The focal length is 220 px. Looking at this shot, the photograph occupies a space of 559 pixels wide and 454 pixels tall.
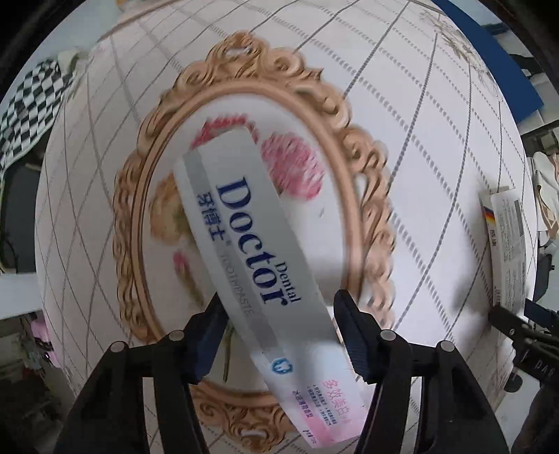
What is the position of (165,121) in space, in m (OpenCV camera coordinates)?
(-0.094, -0.094, 0.138)

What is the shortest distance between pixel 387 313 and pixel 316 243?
0.227 ft

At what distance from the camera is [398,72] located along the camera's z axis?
0.125 m

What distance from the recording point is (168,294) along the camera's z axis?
139 mm

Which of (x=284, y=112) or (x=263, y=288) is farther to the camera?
(x=284, y=112)

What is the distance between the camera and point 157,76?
0.140 metres

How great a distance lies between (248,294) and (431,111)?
0.646ft

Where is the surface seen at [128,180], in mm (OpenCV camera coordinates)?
(-127, -47, 141)

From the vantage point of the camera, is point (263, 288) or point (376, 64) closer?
point (263, 288)

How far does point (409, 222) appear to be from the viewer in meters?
0.125

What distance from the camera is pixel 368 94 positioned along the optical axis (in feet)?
0.416

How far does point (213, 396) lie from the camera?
0.447ft

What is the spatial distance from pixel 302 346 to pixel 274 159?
0.110m

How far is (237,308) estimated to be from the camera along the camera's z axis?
0.303 feet

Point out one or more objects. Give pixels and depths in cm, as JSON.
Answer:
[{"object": "oval floral tray", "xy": [353, 163], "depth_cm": 12.8}, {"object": "toothpaste box", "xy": [244, 250], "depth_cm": 9.1}]

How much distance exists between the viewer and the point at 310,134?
0.130 metres

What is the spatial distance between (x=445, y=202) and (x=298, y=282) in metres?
0.129
